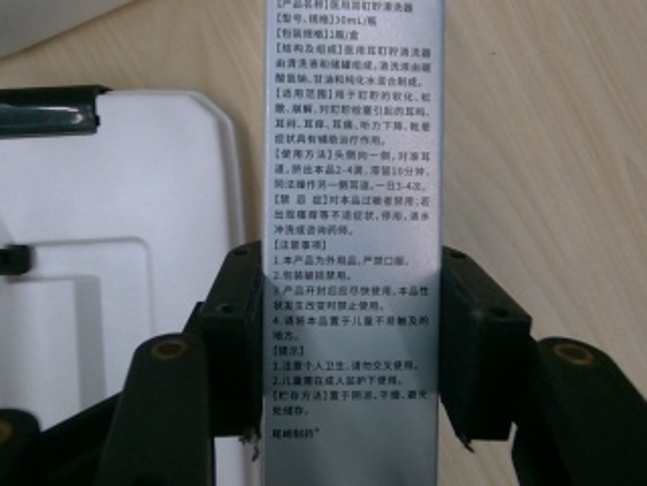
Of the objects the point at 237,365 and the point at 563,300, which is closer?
the point at 237,365

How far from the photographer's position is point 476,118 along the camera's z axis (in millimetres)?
226

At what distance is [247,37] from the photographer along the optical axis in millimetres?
214

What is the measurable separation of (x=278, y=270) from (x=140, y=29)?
182 mm

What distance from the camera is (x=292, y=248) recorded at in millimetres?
86

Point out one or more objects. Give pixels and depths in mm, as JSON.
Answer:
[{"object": "lid", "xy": [75, 183], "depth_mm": 176}]

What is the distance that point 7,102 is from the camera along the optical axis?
17.3cm

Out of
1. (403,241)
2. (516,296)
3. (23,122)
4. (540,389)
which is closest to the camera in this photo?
(540,389)

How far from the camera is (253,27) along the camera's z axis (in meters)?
0.215

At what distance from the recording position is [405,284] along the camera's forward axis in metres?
0.088

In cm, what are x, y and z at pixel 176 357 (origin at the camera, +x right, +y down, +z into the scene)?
(-2.3, 1.8, 6.7)

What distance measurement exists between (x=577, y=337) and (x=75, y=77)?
0.279 metres

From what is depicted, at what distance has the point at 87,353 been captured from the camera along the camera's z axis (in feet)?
0.577

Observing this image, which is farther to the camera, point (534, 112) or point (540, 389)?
point (534, 112)

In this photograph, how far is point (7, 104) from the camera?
0.566 feet

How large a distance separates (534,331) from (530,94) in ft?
0.395

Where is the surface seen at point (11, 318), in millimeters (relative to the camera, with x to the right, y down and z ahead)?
(-128, 31, 171)

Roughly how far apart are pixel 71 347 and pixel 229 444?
7.7cm
